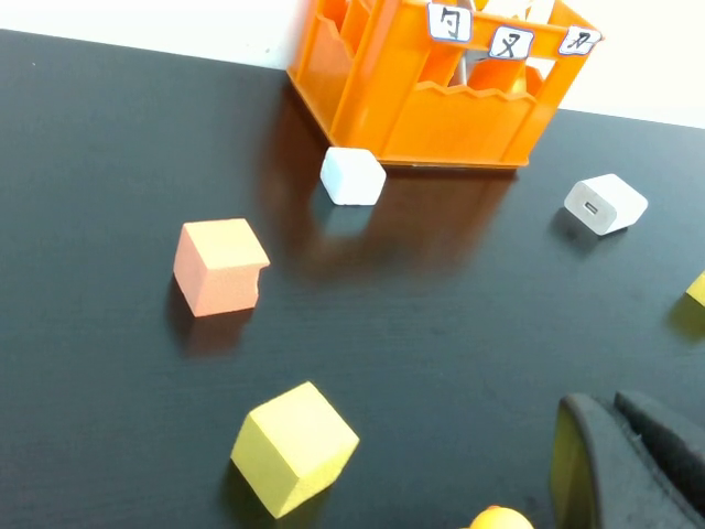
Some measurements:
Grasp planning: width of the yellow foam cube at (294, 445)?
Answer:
Approximately 5.0 centimeters.
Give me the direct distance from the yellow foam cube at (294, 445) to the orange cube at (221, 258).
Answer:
About 11.6 centimeters, straight-line.
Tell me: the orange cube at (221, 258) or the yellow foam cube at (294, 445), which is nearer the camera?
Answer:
The yellow foam cube, it seems.
